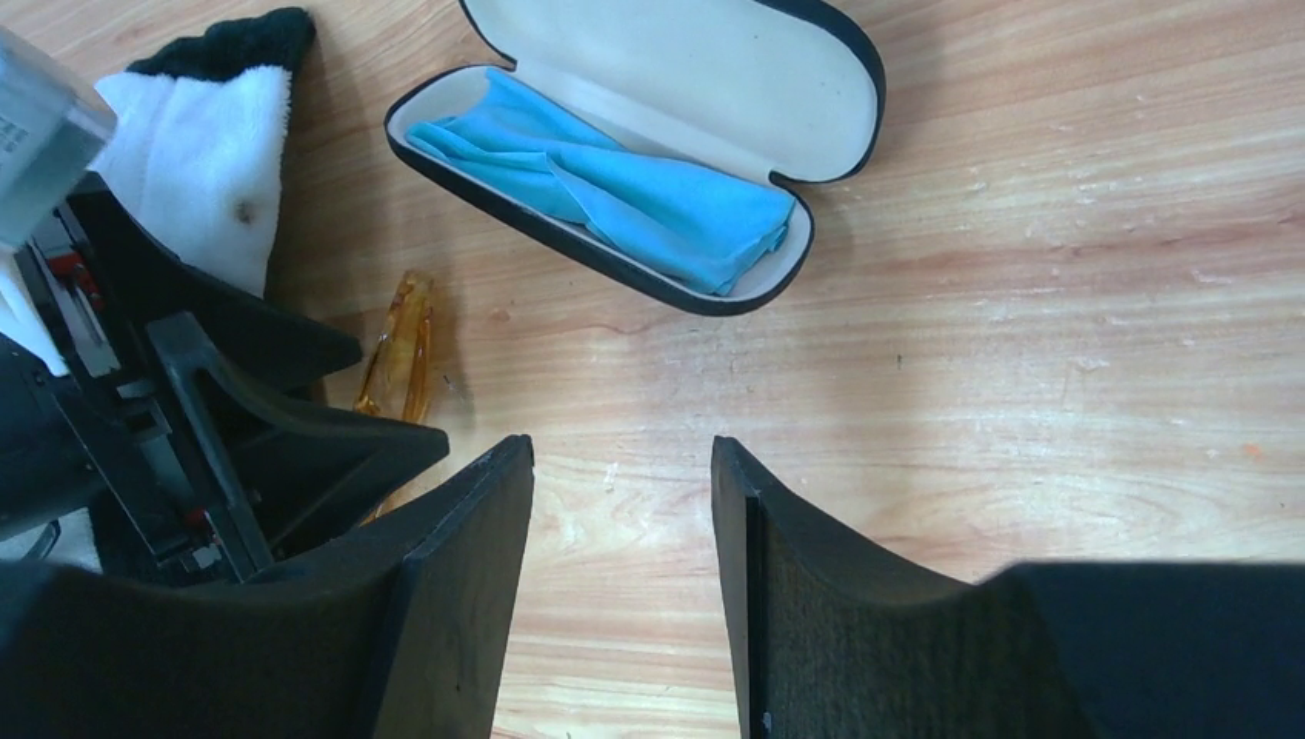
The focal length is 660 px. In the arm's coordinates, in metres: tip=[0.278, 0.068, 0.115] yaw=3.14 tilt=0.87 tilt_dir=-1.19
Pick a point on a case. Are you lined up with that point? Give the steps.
Case: pixel (731, 85)
Where the gripper would land if lowered vertically: (744, 400)
Error right in the image ~ -0.001 m
Error up in the image ~ 0.106 m
Image right, in the arm's axes = (cos(yaw), sin(yaw)) = (cos(3.14), sin(3.14)) = (-1.000, 0.002)
Image up, in the arm's axes = (-sin(yaw), cos(yaw)) = (-0.002, -1.000)
Move = error right * image right + error up * image up = -0.001 * (-1.000, 0.002) + 0.106 * (-0.002, -1.000) = (0.001, -0.106) m
Goal = tip + move = (0.278, 0.068) + (0.001, -0.106) = (0.279, -0.038) m
Distance to move = sqrt(0.001**2 + (-0.106)**2) = 0.106 m
Lined up (within 0.02 m)? 0.106 >= 0.02, so no
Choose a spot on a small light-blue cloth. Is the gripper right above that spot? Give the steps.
Small light-blue cloth: pixel (694, 222)
Where the gripper would land if lowered vertically: (744, 400)
Error right in the image ~ -0.011 m
Error up in the image ~ 0.061 m
Image right, in the arm's axes = (cos(yaw), sin(yaw)) = (cos(3.14), sin(3.14)) = (-1.000, 0.002)
Image up, in the arm's axes = (-sin(yaw), cos(yaw)) = (-0.002, -1.000)
Move = error right * image right + error up * image up = -0.011 * (-1.000, 0.002) + 0.061 * (-0.002, -1.000) = (0.011, -0.061) m
Goal = tip + move = (0.278, 0.068) + (0.011, -0.061) = (0.289, 0.007) m
Distance to move = sqrt(0.011**2 + (-0.061)**2) = 0.062 m
Lined up (within 0.02 m)? 0.062 >= 0.02, so no
